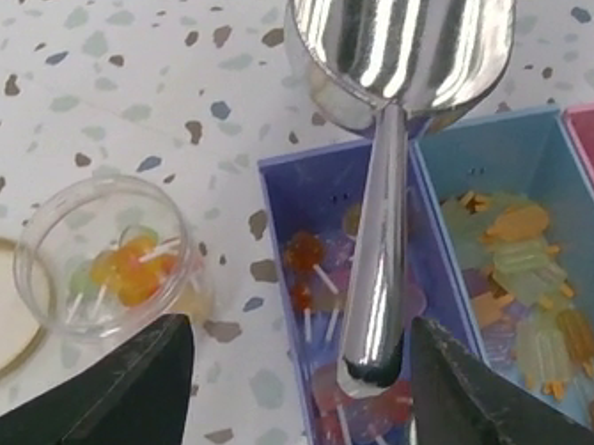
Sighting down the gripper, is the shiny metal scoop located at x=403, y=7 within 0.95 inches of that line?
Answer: nope
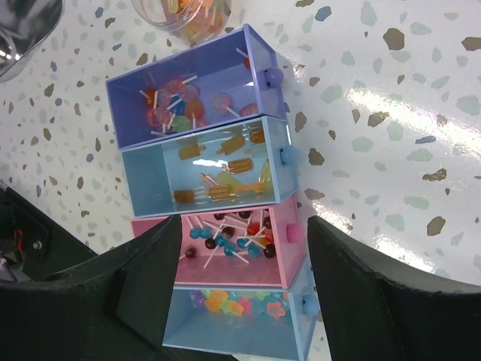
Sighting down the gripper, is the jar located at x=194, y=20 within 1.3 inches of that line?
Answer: nope
